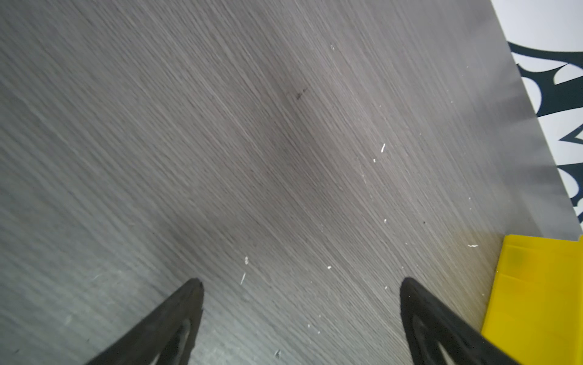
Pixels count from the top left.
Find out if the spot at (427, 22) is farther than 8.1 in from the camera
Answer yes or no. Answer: Yes
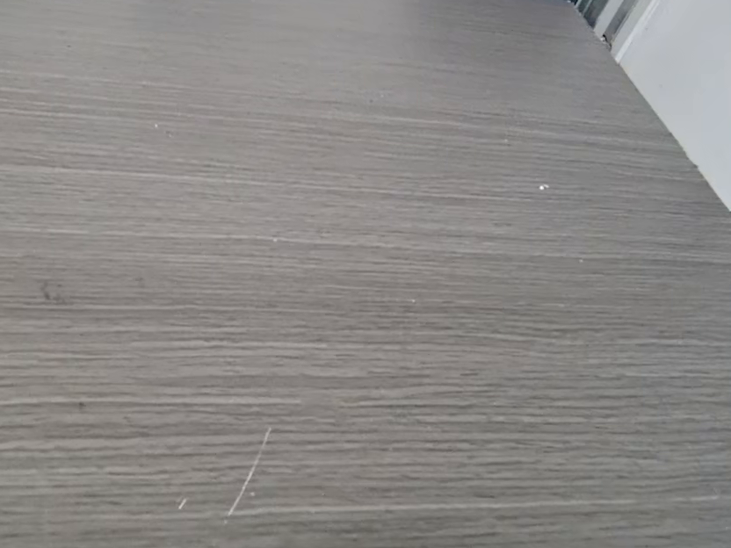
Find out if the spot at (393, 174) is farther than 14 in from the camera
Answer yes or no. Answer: No
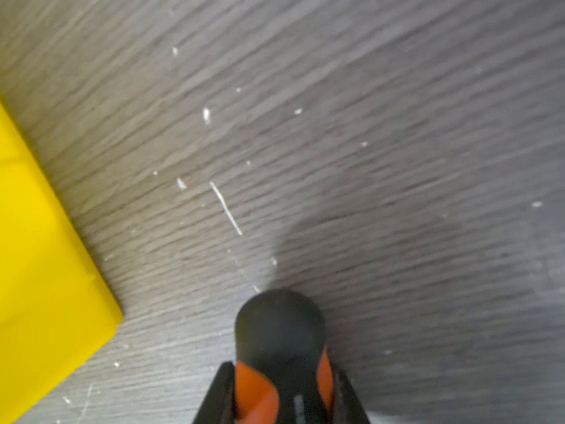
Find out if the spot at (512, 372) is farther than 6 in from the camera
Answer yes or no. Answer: No
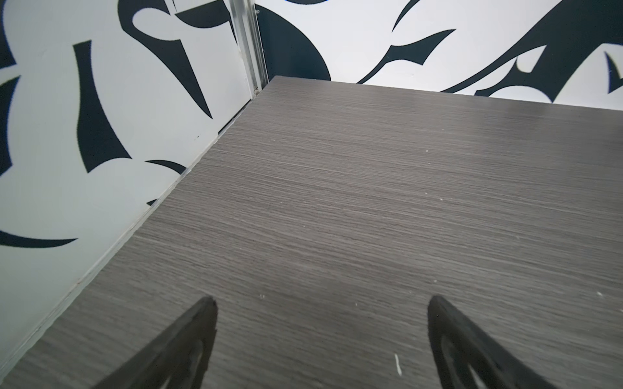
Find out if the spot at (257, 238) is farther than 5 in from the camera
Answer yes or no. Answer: Yes
